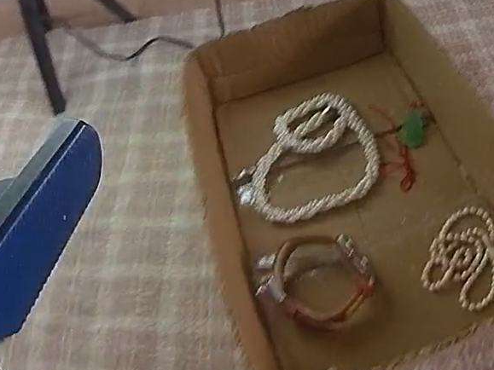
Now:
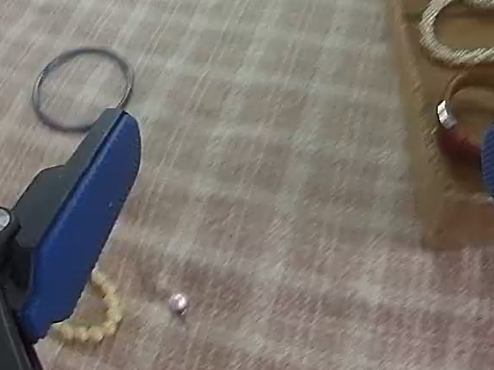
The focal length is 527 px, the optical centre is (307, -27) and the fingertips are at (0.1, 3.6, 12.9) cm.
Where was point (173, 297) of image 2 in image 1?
out of view
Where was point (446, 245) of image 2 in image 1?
out of view
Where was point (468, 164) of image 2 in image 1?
[308, 331]
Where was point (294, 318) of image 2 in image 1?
out of view
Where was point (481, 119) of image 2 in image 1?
[322, 274]
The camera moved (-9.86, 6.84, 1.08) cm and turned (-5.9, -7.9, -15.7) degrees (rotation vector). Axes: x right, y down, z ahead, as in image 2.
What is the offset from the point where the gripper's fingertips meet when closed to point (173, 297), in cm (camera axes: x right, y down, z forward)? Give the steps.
Match in image 1: out of view, so can't triangulate
Depth by eye ≈ 21.7 cm
Right of the camera ≈ -6.6 cm
Down from the camera ≈ 15.9 cm
Offset = (right, down, depth) - fingertips = (-6.6, 15.9, 21.7) - (0.1, 3.6, 12.9) = (-6.7, 12.3, 8.8) cm
Would closing now pinch that exact spot? no
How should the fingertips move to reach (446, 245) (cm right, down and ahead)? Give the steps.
Match in image 1: out of view, so can't triangulate
Depth by eye ≈ 22.7 cm
Right of the camera ≈ 6.8 cm
Down from the camera ≈ 13.3 cm
Offset = (right, down, depth) - fingertips = (6.8, 13.3, 22.7) - (0.1, 3.6, 12.9) = (6.7, 9.7, 9.8) cm
Would closing now pinch that exact spot? no
